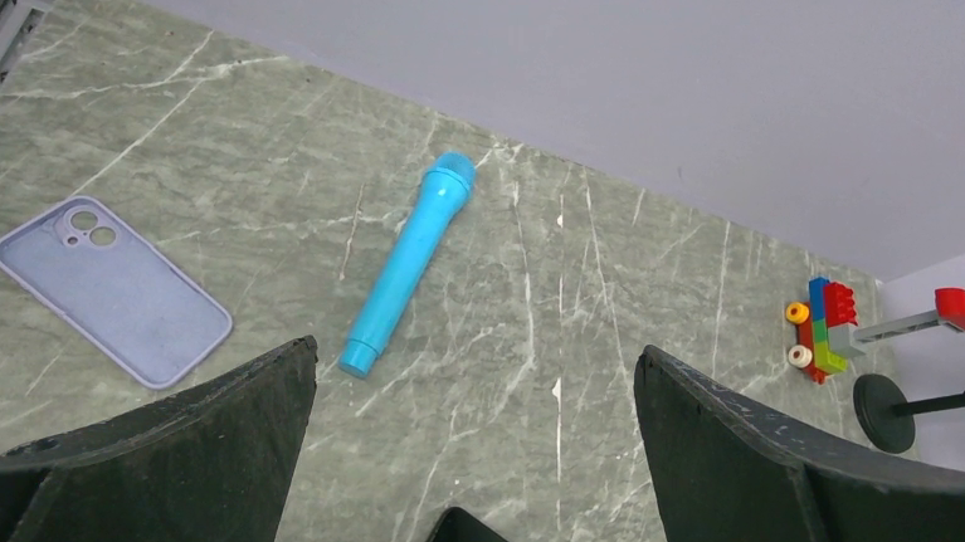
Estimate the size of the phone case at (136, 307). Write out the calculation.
True span ≈ 15.5 cm
Edges: (32, 220), (200, 360)
Span in pixels = √((200 - 32)² + (360 - 220)²) = 219 px
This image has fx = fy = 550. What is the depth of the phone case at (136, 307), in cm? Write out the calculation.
Depth = focal length · true span / span in pixels = 550 · 15.5 / 219 = 38.9 cm
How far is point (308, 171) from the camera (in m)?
0.502
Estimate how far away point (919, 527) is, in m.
0.050
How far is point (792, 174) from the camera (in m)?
0.672
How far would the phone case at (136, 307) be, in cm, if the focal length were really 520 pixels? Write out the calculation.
Depth = focal length · true span / span in pixels = 520 · 15.5 / 219 = 36.8 cm
